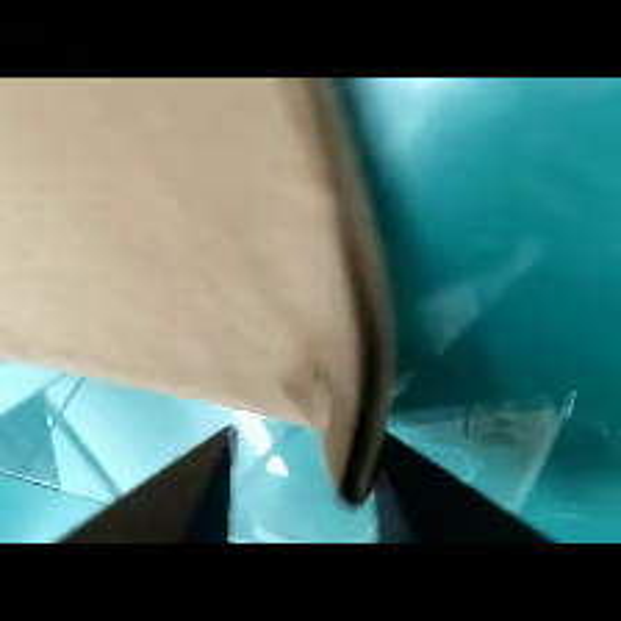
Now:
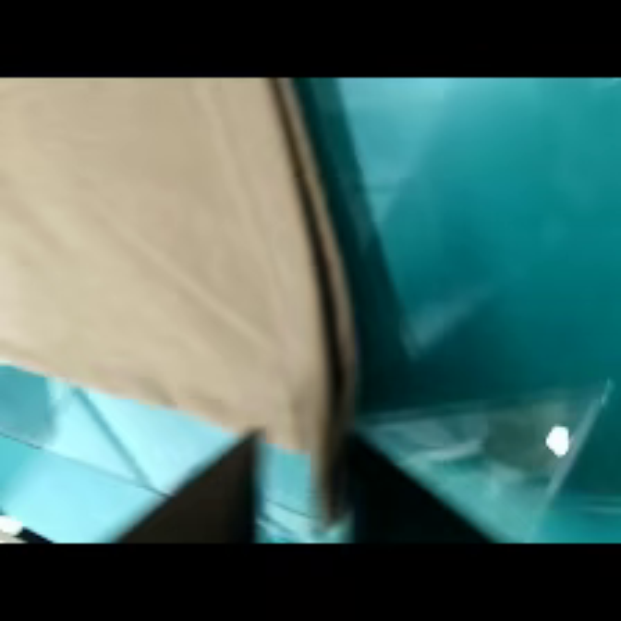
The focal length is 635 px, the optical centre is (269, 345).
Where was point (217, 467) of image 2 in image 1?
on the gripper
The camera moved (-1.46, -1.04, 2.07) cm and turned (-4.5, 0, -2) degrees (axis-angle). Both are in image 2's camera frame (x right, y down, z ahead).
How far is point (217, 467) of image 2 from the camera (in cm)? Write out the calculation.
Same point in image 1: it moves with the camera, so can't triangulate
Estimated depth ≈ 13.6 cm
